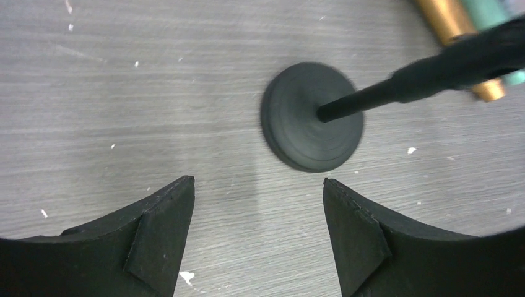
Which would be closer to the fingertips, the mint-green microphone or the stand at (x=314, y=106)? the stand
